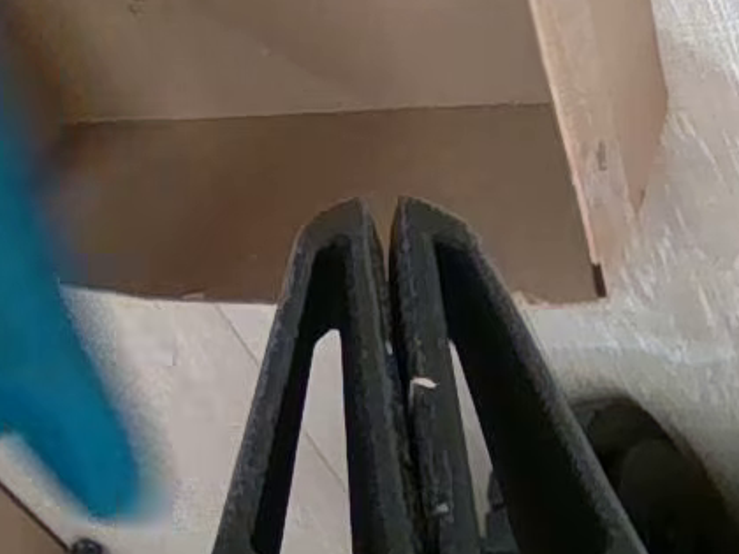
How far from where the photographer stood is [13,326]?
0.309 metres

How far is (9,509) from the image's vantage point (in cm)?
109.5

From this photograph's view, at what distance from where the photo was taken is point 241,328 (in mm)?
754

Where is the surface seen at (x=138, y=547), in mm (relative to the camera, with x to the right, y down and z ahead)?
(-224, 260, 1075)

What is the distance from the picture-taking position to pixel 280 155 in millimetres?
564

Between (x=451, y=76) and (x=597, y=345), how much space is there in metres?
0.186

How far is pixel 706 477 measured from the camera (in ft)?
2.186

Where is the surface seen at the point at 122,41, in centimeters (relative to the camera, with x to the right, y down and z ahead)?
(-13.1, -12.5, 58.9)

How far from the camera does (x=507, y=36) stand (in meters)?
0.503

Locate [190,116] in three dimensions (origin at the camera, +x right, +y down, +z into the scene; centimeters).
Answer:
(-9.8, -8.7, 61.0)

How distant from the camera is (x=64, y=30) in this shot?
59.8 centimetres

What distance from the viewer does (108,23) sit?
22.96 inches

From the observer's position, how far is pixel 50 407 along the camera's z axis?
323mm
